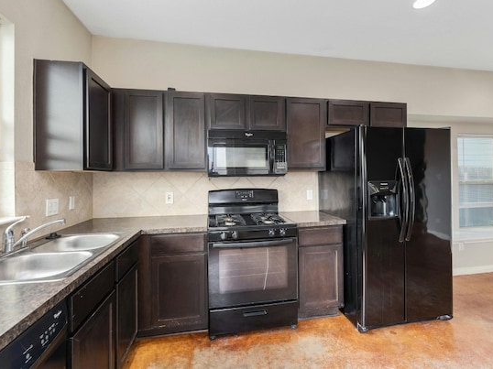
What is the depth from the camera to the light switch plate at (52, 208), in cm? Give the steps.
Edges: (51, 198), (51, 215)
True span parallel to the image plane: about 13.3 cm
Span in pixels = 215 - 198 = 17 px
Focal length: about 250 px
Depth = focal length * true span / span in pixels = 250 * 13.3 / 17 = 195.6 cm
